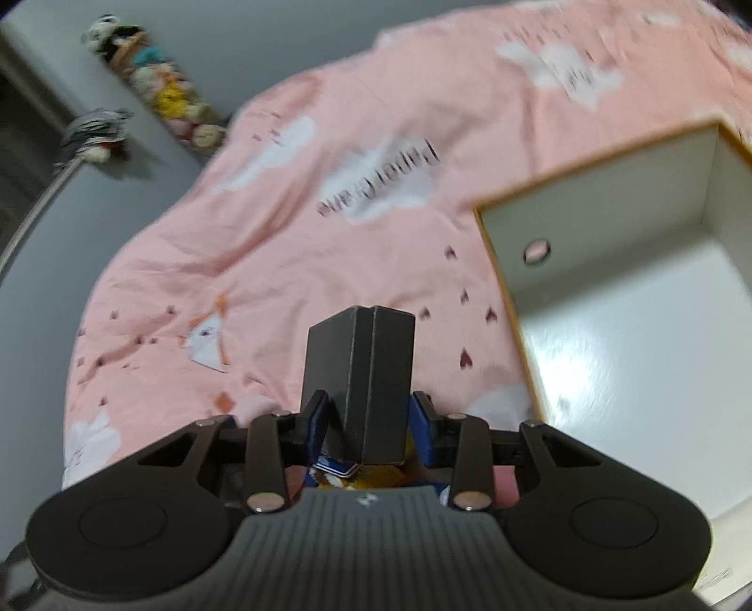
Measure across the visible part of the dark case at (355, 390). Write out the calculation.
True size ≈ 5.7 cm
Edges: (349, 460), (364, 307)
Size in pixels = √((364 − 349)² + (460 − 307)²) = 154 px
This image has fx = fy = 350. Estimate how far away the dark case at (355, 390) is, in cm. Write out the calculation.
Depth = focal length × true size ÷ size in pixels = 350 × 5.7 ÷ 154 = 13.0 cm
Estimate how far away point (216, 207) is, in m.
0.474
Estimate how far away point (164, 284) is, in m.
0.457
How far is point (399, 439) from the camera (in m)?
0.123
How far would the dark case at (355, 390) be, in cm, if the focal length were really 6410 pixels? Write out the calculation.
Depth = focal length × true size ÷ size in pixels = 6410 × 5.7 ÷ 154 = 237.3 cm
